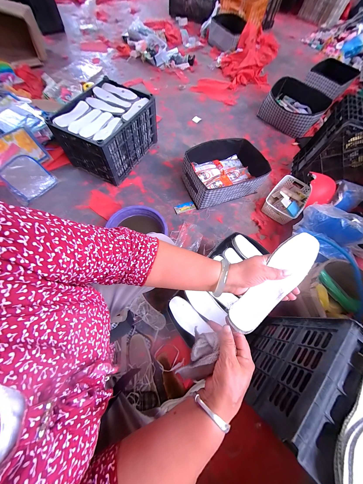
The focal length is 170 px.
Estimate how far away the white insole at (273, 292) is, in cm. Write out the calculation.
Opposite edges: (311, 235), (237, 331)
Actual span: about 22.6 cm
Apparent span = sqrt((311 - 237)^2 + (331 - 235)^2) = 121 px
Depth = focal length * actual span / apparent span = 170 * 22.6 / 121 = 31.8 cm
